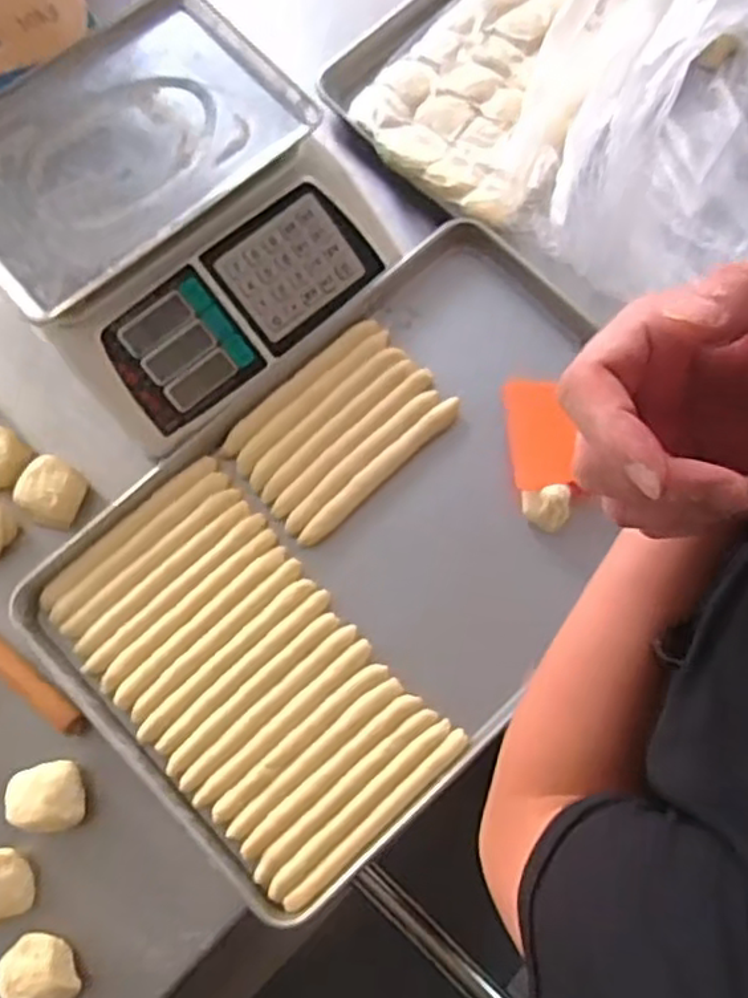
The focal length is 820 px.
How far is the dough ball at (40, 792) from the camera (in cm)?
71.3
